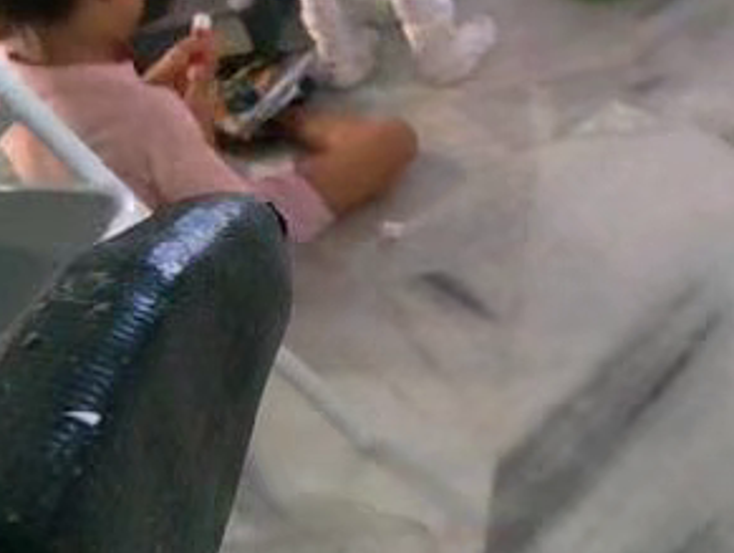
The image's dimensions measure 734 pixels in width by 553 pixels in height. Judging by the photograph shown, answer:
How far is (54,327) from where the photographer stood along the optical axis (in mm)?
72

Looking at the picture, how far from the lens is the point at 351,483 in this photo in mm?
1019

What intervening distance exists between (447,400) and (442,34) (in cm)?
54.2

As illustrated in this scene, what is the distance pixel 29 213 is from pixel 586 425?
51.8cm

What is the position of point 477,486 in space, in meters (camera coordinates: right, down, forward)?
(0.104, 0.194, 0.969)

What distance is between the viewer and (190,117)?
3.498ft

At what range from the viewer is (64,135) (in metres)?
0.738

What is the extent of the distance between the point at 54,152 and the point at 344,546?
0.446 metres

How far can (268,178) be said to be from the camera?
1.209 m

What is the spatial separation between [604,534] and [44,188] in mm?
534

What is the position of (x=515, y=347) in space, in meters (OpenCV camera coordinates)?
(0.152, 0.072, 1.055)

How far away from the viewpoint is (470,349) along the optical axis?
107.3cm

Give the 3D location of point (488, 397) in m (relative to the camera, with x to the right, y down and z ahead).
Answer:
(0.120, 0.120, 1.028)

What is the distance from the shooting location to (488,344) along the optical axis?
1.071m

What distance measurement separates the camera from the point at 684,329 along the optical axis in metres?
0.999

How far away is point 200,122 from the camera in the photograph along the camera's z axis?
1.164 meters
